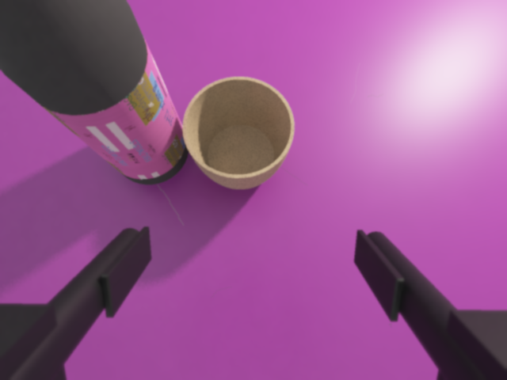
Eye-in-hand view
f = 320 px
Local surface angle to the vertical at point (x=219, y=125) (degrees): 16
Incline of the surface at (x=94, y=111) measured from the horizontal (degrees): 89
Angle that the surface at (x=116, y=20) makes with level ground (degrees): 65
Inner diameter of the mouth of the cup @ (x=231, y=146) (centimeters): 6.7
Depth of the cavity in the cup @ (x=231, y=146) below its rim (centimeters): 5.1
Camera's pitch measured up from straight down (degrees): 16
